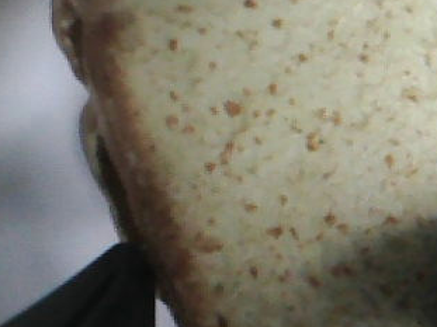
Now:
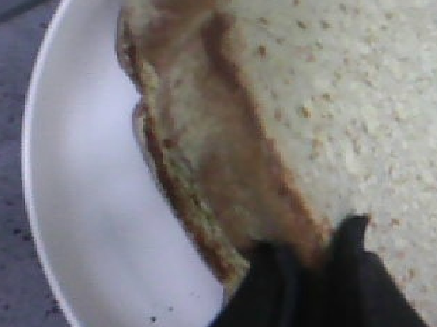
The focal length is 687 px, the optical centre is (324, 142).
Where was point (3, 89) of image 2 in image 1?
out of view
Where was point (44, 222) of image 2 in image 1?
out of view
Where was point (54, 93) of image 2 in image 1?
out of view
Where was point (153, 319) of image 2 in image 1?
out of view
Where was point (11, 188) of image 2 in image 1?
out of view
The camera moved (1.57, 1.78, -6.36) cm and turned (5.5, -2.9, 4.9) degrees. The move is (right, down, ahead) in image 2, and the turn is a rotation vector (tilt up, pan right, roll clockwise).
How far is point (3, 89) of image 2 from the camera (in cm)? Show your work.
In image 1: out of view, so can't triangulate
Depth by eye ≈ 20.3 cm
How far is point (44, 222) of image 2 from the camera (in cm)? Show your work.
In image 1: out of view, so can't triangulate
Depth by eye ≈ 18.3 cm
